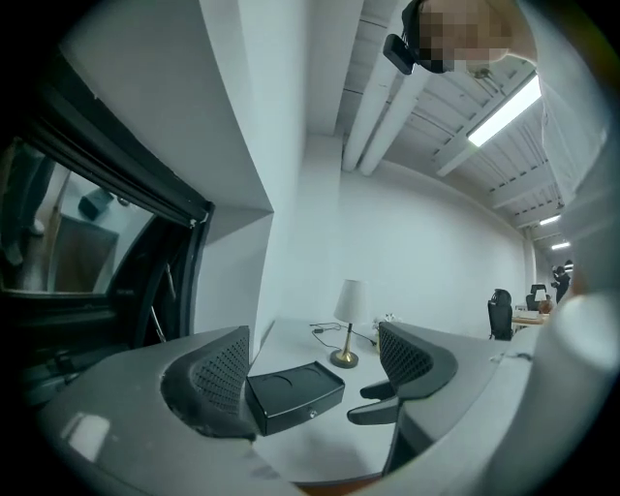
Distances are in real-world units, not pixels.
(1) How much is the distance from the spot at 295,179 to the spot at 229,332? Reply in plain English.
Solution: The segment joining the spot at 295,179 and the spot at 229,332 has a length of 113.3 centimeters.
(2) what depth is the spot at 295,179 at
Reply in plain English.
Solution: From the lens, the spot at 295,179 is about 104.6 centimeters away.
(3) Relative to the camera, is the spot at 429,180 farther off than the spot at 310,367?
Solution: yep
